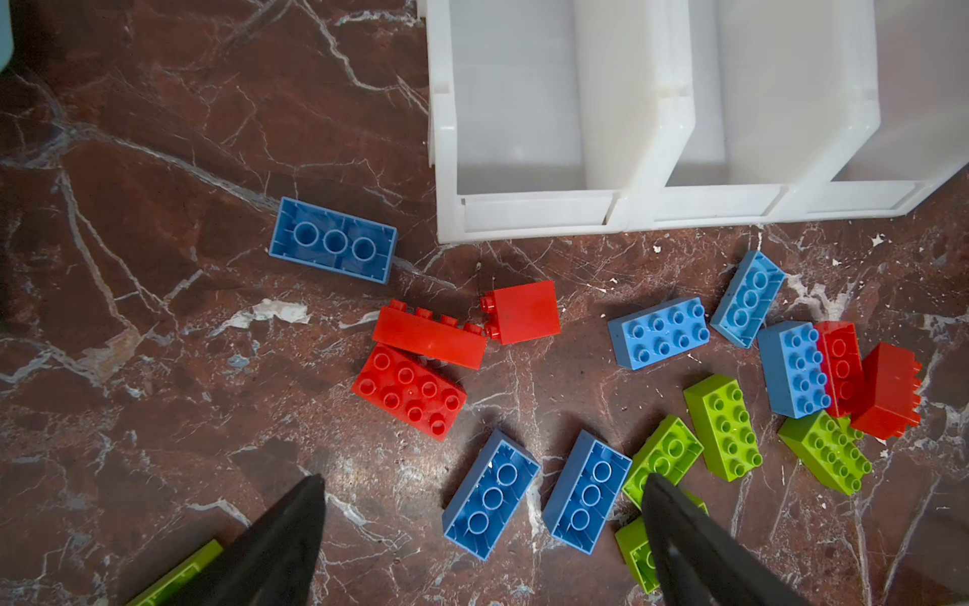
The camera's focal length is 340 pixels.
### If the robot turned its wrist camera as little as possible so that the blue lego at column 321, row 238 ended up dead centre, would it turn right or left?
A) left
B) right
A) left

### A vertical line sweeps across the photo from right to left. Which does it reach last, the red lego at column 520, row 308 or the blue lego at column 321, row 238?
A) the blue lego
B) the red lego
A) the blue lego

